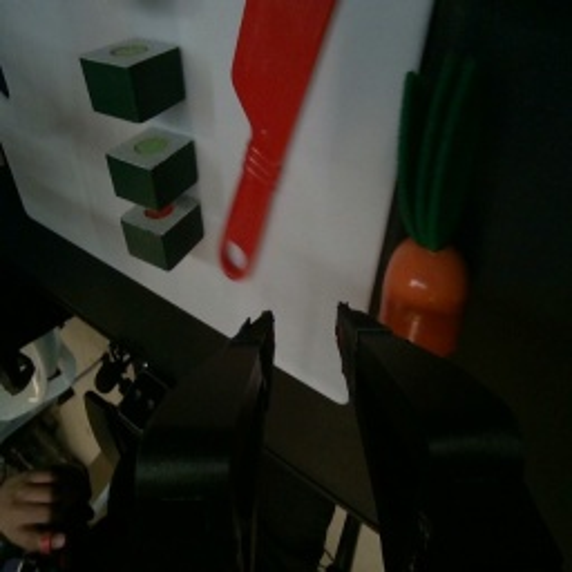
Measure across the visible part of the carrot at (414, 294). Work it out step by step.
Real size ≈ 3.5 cm
Opposite edges: (382, 286), (462, 306)
Apparent size = √((462 - 382)² + (306 - 286)²) = 82 px
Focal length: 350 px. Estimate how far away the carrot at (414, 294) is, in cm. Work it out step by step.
Depth = focal length × real size / apparent size = 350 × 3.5 / 82 = 14.9 cm
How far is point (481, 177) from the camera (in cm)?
14.3
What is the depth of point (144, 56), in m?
0.17
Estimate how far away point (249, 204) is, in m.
0.21
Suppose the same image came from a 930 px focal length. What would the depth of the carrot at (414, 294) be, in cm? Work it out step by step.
Depth = focal length × real size / apparent size = 930 × 3.5 / 82 = 39.7 cm
